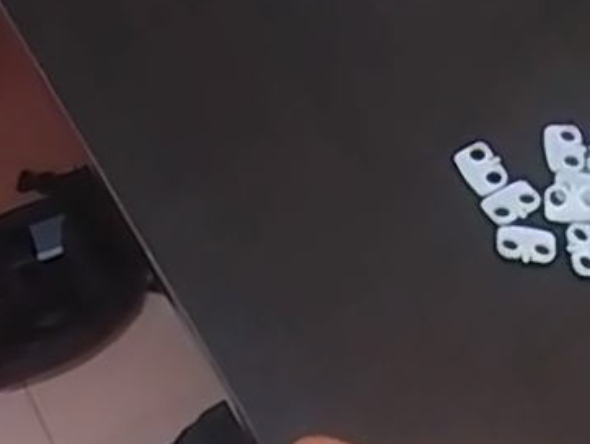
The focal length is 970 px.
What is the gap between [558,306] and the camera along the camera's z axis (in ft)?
1.028

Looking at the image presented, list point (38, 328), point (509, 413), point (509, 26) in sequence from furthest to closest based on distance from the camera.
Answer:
1. point (38, 328)
2. point (509, 26)
3. point (509, 413)

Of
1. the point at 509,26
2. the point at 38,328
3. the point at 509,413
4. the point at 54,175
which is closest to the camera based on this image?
the point at 509,413

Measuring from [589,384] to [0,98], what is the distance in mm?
880

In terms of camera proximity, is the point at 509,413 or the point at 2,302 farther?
the point at 2,302

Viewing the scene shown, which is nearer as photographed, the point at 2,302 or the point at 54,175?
the point at 2,302

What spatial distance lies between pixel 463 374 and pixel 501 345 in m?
0.015

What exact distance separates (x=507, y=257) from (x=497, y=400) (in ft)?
0.149

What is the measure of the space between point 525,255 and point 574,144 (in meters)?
0.047

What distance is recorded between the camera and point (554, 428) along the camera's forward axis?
0.309 meters

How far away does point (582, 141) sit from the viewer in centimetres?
33.7

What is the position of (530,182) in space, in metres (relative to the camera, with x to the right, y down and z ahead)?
(0.078, -0.013, 0.327)

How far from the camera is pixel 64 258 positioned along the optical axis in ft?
3.615

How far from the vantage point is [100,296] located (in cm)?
108.5

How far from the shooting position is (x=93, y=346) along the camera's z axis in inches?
42.28

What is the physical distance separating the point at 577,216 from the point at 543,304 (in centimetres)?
3.2

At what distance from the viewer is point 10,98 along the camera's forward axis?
41.98 inches

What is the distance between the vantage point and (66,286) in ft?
3.575

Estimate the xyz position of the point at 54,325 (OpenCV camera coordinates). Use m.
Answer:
(-0.265, 0.114, 1.067)

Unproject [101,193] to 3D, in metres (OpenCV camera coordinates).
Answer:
(-0.232, -0.034, 1.159)

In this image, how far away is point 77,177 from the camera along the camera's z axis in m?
1.202

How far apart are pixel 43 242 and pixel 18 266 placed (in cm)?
3.9
